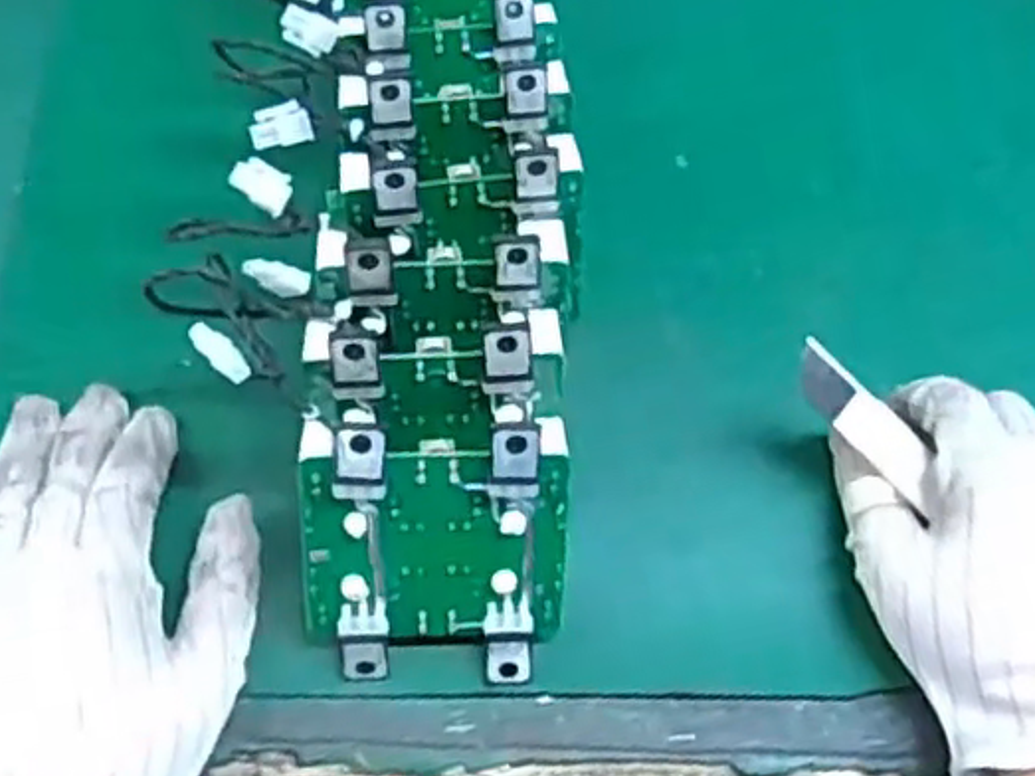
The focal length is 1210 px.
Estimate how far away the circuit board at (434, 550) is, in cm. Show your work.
Edge pixels: (301, 550), (565, 550)
Actual size: about 8.5 cm
Apparent size = 565 - 301 = 264 px
Distance from the camera = focal length * actual size / apparent size = 1210 * 8.5 / 264 = 39.0 cm
